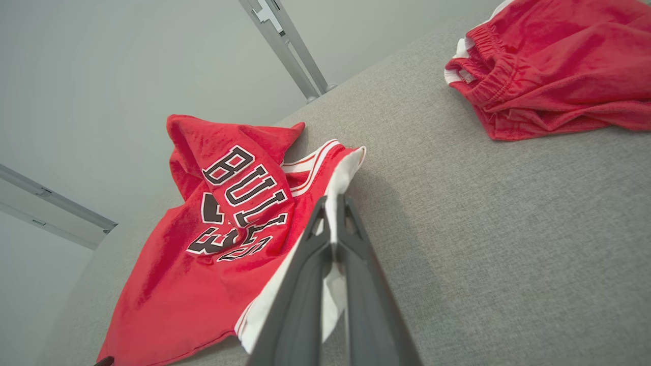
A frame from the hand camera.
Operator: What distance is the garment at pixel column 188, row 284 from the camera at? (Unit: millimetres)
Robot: I'd estimate 288 mm.
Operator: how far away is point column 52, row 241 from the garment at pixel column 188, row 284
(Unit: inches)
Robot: I'd say 36.8 in.
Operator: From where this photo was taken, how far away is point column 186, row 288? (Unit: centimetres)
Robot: It's about 28.5 cm away.
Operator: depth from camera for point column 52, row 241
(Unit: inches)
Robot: Estimated at 31.9 in.
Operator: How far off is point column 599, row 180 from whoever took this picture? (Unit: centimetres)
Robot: Maybe 15.7 cm.
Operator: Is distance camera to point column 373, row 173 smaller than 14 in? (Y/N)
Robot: Y
